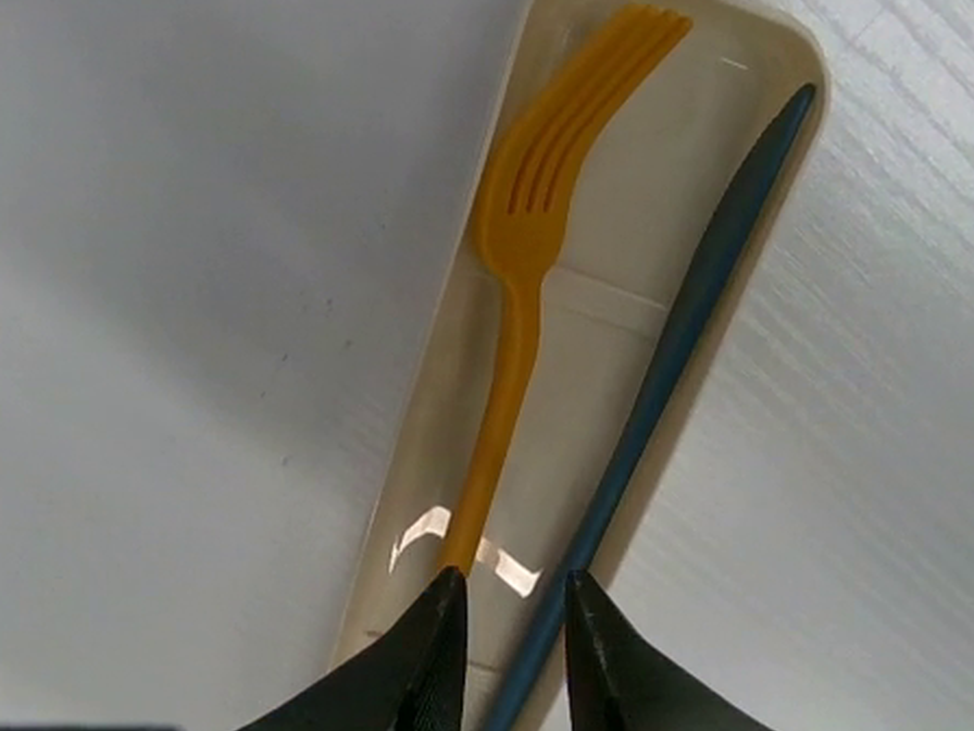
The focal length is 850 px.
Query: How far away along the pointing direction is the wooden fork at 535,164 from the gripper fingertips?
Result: about 5.8 centimetres
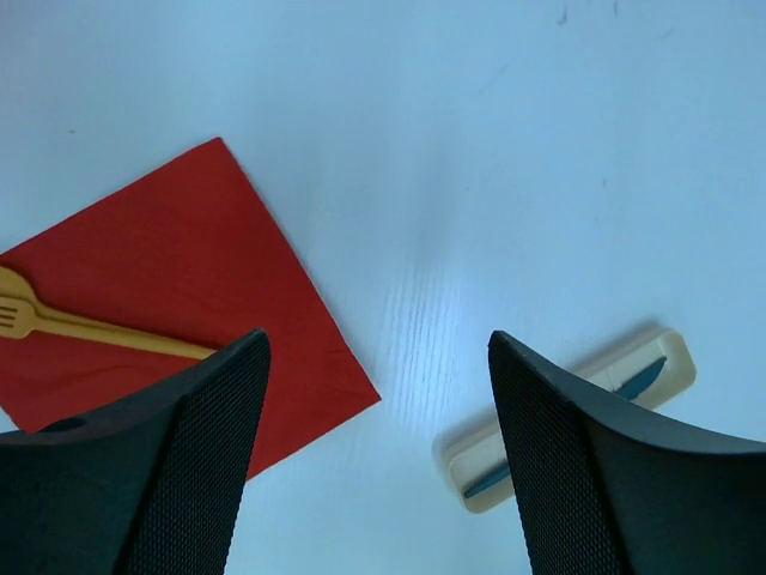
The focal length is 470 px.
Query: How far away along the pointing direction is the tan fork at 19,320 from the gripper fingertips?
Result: about 7.8 centimetres
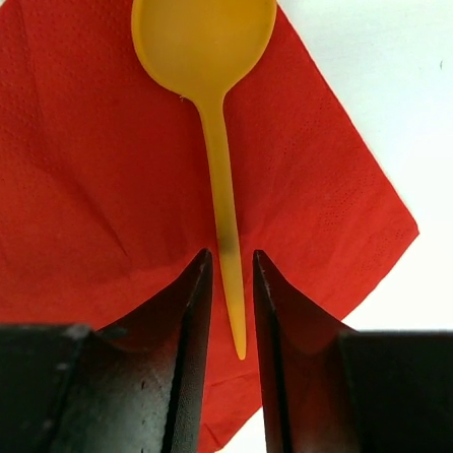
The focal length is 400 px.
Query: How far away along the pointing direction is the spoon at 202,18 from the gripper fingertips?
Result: about 2.9 centimetres
